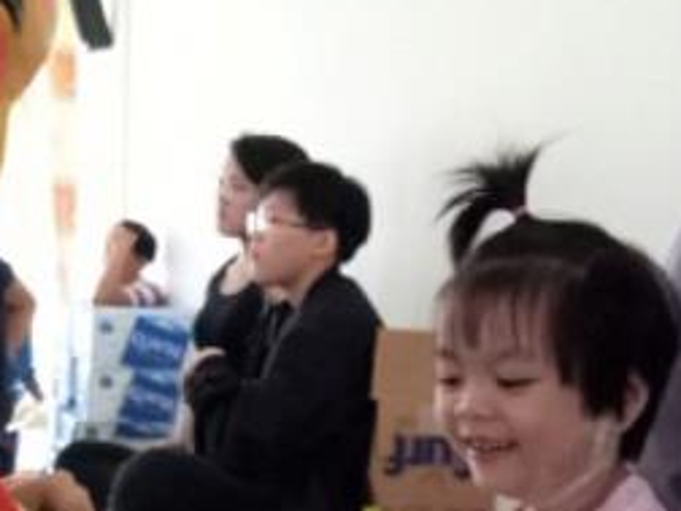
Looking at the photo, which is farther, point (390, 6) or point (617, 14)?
point (390, 6)

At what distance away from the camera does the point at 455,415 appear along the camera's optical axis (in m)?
1.08

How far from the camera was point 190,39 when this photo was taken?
4118mm

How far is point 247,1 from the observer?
3567 millimetres

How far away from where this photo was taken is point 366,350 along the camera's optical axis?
7.21 feet

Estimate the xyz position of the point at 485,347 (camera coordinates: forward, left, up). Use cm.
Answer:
(107, -11, -7)

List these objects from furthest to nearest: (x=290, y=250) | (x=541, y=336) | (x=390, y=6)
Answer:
(x=390, y=6) > (x=290, y=250) > (x=541, y=336)

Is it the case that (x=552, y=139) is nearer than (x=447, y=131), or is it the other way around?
(x=552, y=139)

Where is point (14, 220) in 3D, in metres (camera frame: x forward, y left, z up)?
(4.83, 1.13, 0.12)

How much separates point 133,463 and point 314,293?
40cm

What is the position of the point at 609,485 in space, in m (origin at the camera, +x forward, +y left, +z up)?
(1.08, -0.21, -0.18)

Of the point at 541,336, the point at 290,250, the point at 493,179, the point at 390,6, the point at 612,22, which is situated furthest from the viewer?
the point at 390,6

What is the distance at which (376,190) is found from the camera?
2697mm

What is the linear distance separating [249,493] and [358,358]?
0.27m

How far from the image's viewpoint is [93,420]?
336 centimetres

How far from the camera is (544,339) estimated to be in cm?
105

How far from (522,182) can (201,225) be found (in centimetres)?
239

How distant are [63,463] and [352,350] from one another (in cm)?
88

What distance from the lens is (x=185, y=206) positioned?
4.12m

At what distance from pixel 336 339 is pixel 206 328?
1.99ft

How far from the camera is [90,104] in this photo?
496 cm

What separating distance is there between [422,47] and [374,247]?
45 centimetres

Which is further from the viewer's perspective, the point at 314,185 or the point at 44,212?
the point at 44,212
